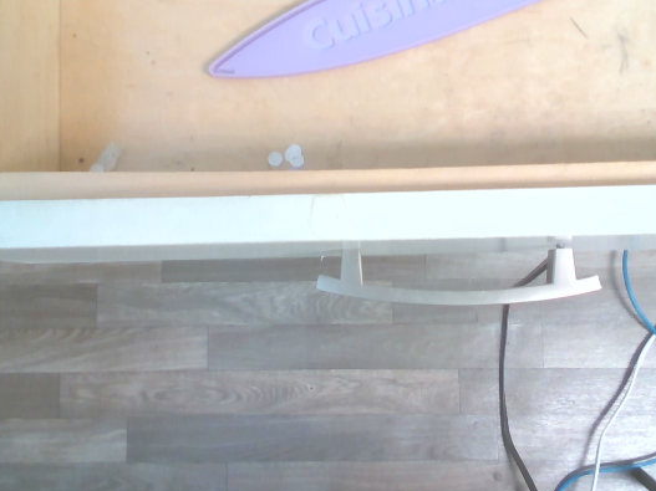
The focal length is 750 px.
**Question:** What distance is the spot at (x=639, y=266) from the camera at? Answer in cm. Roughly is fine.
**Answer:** 109 cm

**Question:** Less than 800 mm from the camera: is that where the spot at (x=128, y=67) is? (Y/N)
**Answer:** Y

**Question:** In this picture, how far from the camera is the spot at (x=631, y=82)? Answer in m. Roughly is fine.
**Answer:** 0.42 m

